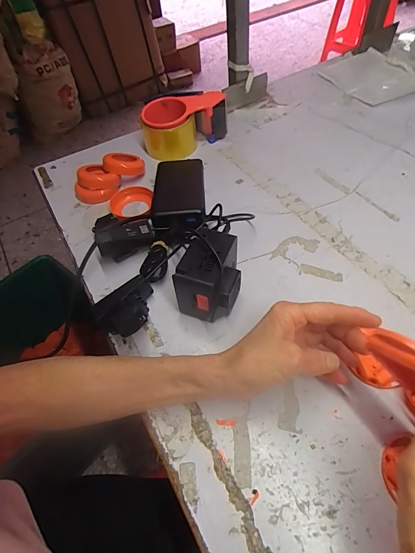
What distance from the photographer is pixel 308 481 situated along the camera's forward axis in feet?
0.887

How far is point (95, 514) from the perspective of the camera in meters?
0.446

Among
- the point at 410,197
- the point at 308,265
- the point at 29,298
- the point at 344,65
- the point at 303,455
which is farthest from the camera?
the point at 29,298

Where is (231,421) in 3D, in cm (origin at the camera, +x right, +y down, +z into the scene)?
(2.3, 13.6, 30.1)

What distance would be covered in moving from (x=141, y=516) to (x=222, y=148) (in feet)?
1.929

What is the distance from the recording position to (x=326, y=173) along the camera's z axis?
1.683 ft

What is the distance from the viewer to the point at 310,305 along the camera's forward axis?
0.916 ft

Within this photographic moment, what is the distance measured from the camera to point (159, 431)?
30.1 centimetres

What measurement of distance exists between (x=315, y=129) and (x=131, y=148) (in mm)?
343

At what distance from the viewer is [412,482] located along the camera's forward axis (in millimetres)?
188

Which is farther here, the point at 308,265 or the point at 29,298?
the point at 29,298

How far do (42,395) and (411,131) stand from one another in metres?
0.683

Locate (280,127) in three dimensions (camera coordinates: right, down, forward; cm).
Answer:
(13.9, -28.1, 61.0)

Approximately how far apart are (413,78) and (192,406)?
0.768 m

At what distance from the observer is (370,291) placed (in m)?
0.377

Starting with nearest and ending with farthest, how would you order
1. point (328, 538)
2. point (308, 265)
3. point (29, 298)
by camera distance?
point (328, 538) → point (308, 265) → point (29, 298)

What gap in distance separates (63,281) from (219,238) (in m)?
0.796

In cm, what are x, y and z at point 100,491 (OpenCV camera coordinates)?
(-15.7, 31.7, 47.3)

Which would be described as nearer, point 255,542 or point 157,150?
point 255,542

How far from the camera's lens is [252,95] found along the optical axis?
659mm

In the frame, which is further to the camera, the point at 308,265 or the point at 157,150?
the point at 157,150

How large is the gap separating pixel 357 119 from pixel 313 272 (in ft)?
1.239

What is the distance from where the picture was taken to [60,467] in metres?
0.494
